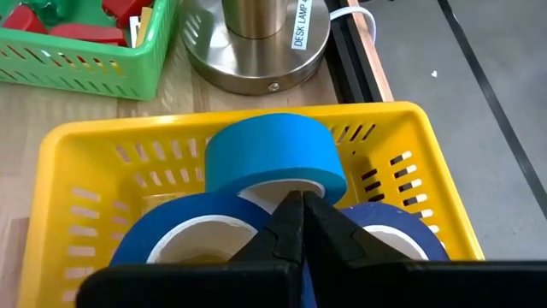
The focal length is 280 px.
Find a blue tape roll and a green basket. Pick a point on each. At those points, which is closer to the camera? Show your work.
Blue tape roll: at (274, 149), depth ≈ 9.2 cm
Green basket: at (46, 61), depth ≈ 12.8 cm
Compare the depths: 9.2 < 12.8
Answer: blue tape roll
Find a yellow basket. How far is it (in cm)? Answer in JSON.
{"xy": [122, 163], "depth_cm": 11.8}
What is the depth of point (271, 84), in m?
0.167
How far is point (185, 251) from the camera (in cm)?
10.0
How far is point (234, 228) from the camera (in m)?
0.097
